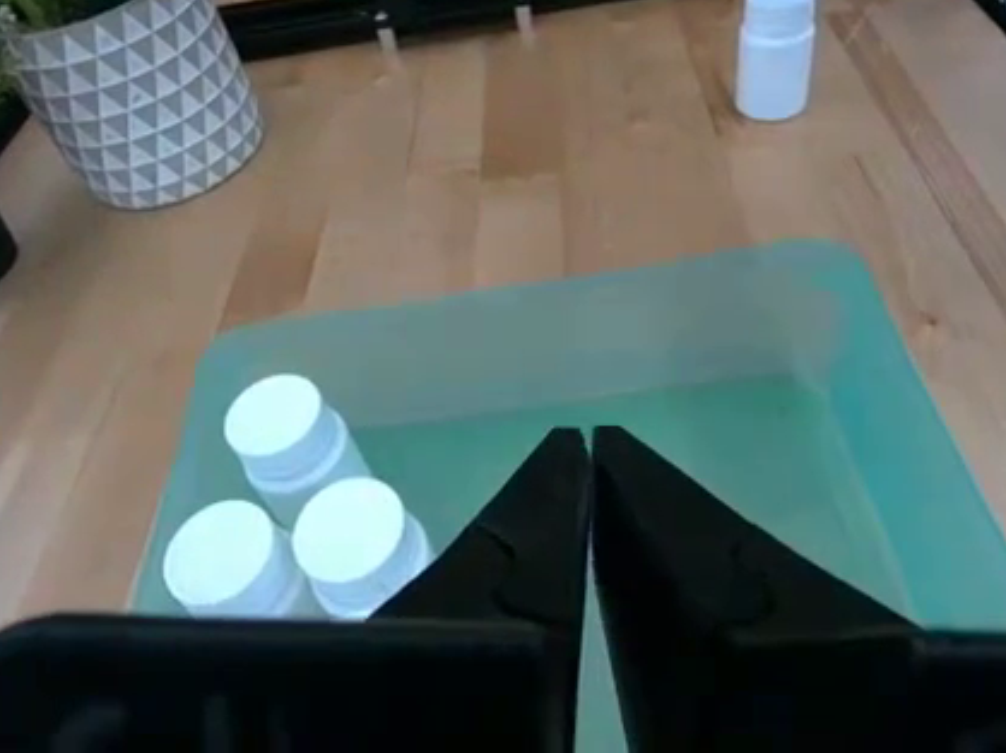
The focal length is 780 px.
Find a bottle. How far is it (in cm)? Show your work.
Position in the image: (776, 56)
Endpoints: (740, 45), (812, 51)
Size in pixels = sqrt((812 - 740)^2 + (51 - 45)^2) = 72 px
True size: about 4.0 cm
Distance from the camera = focal length * true size / size in pixels = 780 * 4.0 / 72 = 43.3 cm
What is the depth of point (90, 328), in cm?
44.4
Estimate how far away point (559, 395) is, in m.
0.344
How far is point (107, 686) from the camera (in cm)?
3.7
